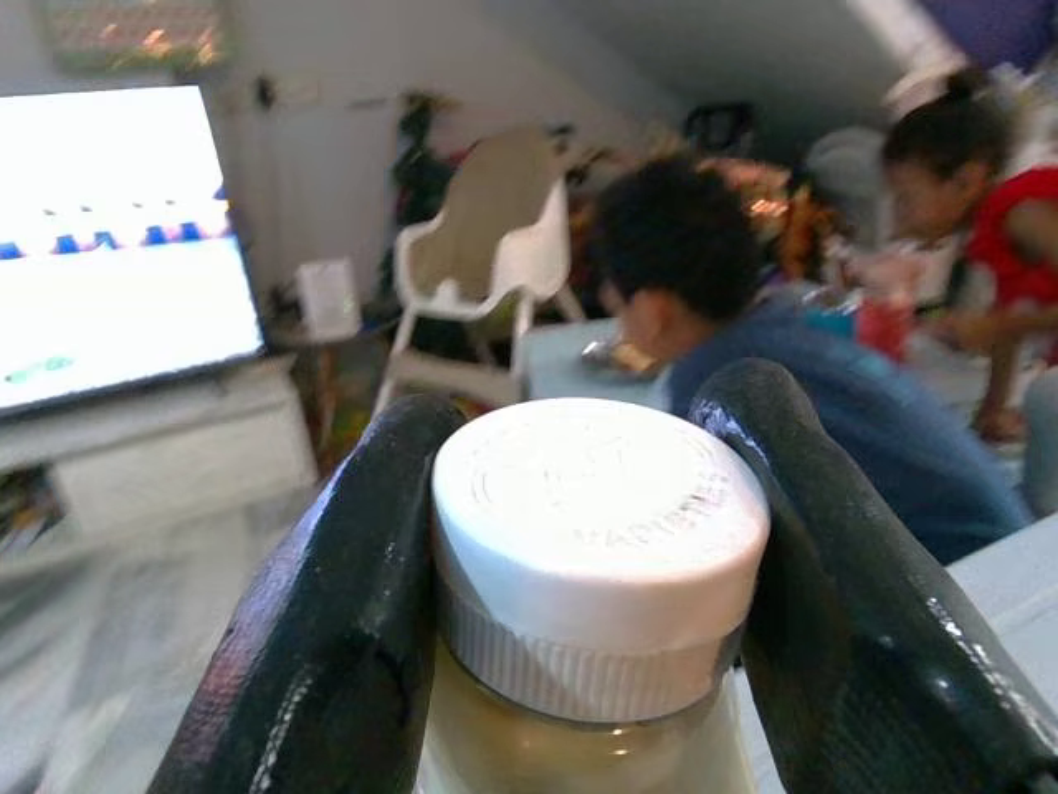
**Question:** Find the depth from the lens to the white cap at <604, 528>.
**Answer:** 64 mm.

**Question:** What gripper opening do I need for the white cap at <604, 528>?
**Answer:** roughly 31 mm

